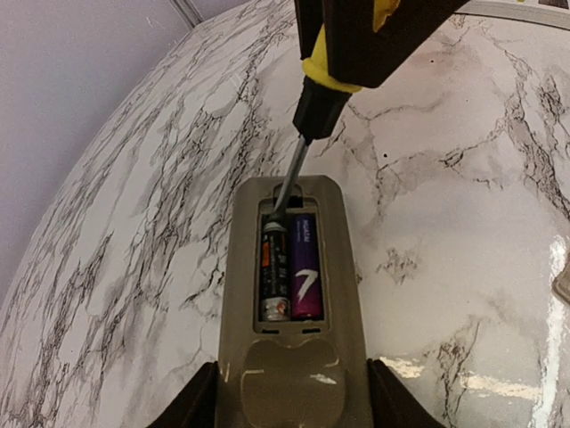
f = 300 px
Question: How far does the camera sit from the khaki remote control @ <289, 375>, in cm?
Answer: Approximately 7.9 centimetres.

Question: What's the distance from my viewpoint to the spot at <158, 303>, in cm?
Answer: I'd say 16.5 centimetres.

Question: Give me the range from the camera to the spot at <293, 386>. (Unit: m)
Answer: It's roughly 0.077 metres from the lens.

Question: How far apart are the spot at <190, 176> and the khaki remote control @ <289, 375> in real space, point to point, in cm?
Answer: Just about 17.9 centimetres.

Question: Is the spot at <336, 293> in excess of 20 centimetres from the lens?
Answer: no

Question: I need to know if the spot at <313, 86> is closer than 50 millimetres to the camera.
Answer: no

